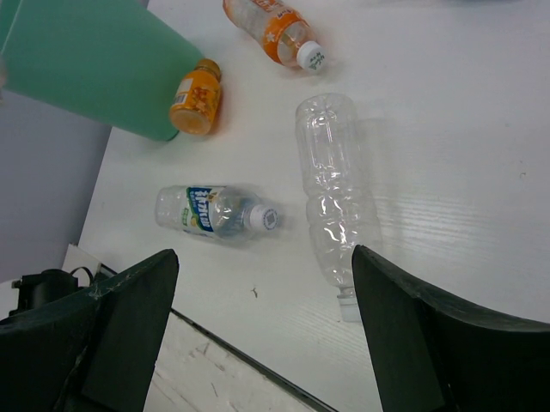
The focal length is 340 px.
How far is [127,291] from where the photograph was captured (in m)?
0.10

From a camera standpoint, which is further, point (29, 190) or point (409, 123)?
point (29, 190)

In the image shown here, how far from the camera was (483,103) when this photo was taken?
0.942 feet

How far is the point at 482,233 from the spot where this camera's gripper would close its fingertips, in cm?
20.6

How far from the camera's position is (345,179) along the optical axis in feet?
1.00

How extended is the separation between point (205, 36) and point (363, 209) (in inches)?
18.88

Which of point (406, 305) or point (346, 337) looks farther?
point (346, 337)

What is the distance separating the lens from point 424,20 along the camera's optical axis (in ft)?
1.11

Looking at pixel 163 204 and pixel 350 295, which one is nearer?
pixel 350 295

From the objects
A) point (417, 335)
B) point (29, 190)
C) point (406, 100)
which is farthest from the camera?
point (29, 190)

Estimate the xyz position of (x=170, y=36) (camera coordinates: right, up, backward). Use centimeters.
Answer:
(-16.4, 26.7, -52.2)

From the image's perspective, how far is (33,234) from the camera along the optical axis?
74.1cm

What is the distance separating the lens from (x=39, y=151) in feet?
2.37

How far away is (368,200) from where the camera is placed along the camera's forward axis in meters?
0.31

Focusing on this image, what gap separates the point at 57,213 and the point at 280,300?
0.64 metres

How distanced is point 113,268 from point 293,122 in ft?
1.51

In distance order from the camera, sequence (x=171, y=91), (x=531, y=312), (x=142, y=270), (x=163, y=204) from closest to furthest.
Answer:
(x=142, y=270), (x=531, y=312), (x=163, y=204), (x=171, y=91)

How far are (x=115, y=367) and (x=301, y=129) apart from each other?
275mm

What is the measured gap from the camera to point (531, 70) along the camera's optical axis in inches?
10.60

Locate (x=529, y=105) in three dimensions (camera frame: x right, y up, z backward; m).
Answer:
(0.200, 0.082, -0.265)

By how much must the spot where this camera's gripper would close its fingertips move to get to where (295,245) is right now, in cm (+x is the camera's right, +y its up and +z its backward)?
(2.6, -2.2, -23.5)

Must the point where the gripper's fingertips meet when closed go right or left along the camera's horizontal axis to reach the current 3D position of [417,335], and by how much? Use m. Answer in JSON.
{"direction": "right", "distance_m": 0.038}

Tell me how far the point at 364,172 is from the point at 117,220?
1.740 feet

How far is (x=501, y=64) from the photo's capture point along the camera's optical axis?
0.934 ft

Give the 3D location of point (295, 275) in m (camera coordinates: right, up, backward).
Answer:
(0.020, -0.073, -0.375)

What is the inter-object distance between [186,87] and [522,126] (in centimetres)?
40.8

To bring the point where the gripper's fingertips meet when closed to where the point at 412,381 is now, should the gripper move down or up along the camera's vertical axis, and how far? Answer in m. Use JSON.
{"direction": "down", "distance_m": 0.024}
